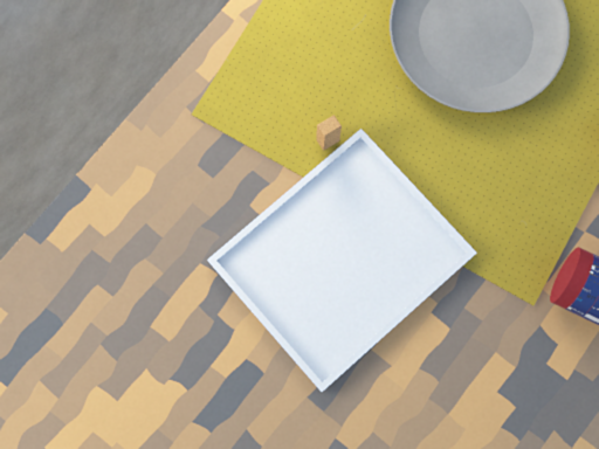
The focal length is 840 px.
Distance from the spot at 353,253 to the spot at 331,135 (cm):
13
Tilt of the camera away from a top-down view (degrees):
11
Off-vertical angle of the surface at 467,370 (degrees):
90
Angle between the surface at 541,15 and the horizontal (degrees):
18
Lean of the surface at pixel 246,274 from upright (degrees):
90
